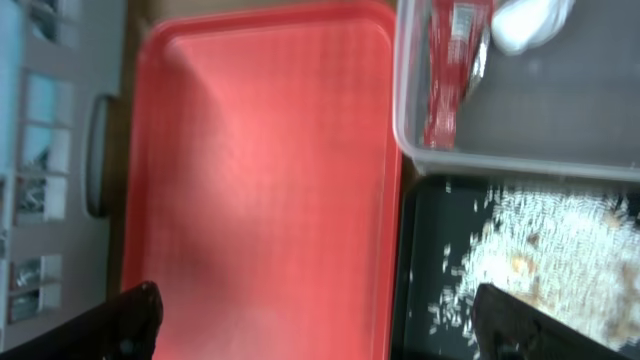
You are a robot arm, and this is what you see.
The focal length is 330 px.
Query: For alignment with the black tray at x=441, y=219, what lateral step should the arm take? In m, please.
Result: right: 0.107 m
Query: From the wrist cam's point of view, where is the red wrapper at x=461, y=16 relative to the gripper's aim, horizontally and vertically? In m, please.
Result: right: 0.118 m; up: 0.083 m
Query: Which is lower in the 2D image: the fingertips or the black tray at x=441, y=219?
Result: the fingertips
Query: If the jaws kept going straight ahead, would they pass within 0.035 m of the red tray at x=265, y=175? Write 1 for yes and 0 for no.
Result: 0
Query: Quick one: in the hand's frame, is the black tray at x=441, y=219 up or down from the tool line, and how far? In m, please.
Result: down: 0.077 m
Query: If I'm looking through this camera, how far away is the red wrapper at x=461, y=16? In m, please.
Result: 0.267 m
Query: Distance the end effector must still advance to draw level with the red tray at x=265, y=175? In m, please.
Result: 0.234 m
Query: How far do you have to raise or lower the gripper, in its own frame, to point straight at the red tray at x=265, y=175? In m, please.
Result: down: 0.064 m
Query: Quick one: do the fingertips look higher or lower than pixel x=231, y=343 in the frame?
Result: higher
